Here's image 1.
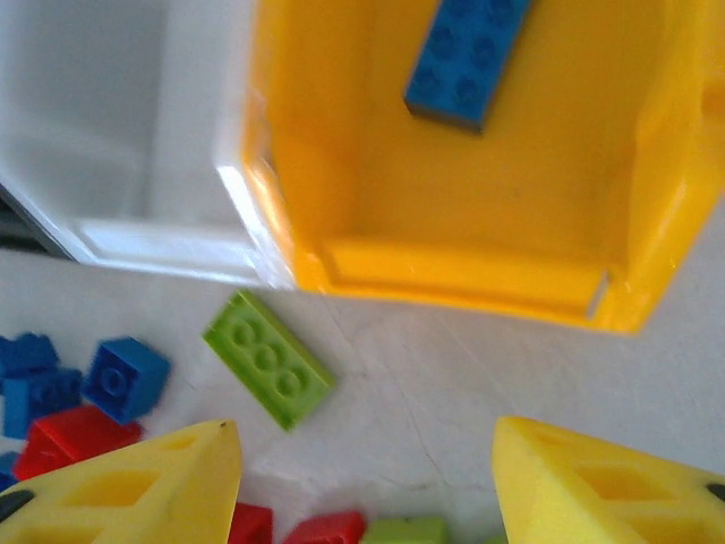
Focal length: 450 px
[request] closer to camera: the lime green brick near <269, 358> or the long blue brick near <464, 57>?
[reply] long blue brick
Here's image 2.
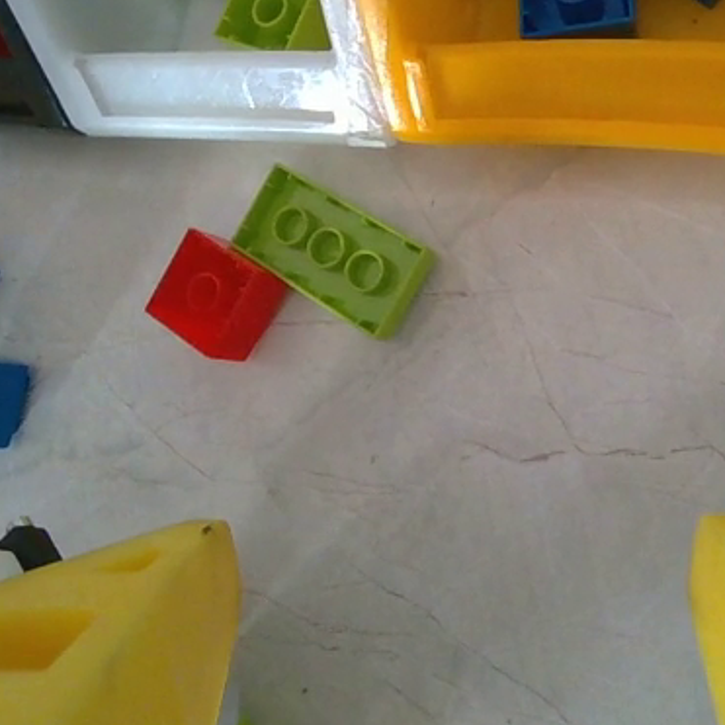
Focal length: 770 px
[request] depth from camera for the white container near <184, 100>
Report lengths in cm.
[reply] 24.0
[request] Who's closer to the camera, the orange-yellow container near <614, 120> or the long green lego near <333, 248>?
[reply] orange-yellow container
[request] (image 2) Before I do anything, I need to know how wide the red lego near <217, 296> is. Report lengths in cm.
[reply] 3.8
